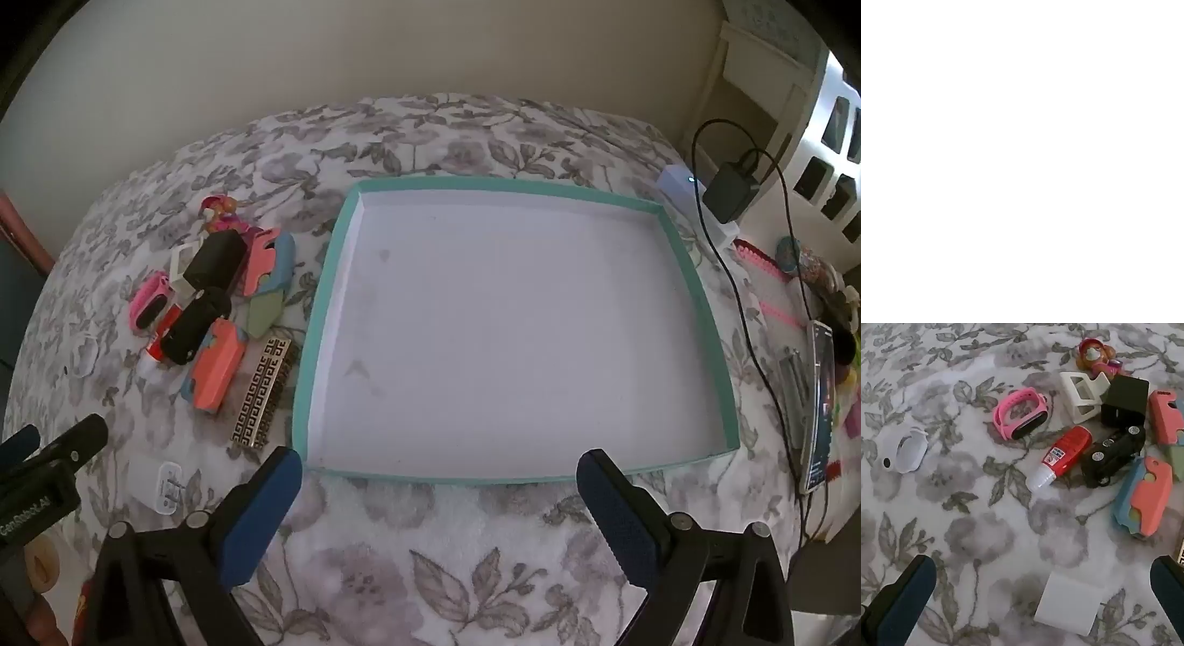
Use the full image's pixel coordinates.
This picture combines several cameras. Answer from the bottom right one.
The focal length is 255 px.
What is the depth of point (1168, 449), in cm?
22.3
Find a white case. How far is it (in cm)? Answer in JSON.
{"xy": [906, 449], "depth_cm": 25.9}
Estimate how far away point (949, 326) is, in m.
0.381
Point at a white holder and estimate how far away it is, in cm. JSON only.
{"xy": [1080, 395], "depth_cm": 24.1}
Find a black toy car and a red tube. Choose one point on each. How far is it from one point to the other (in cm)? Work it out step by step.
Black toy car: at (1115, 456), depth ≈ 21.0 cm
Red tube: at (1063, 457), depth ≈ 22.1 cm
Offset across the image ≈ 4.4 cm
Depth offset = 22.1 − 21.0 = 1.1 cm
Total distance = √(offset across the image² + depth offset²) = √(4.4² + 1.1²) = 4.5 cm
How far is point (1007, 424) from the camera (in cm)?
26.5
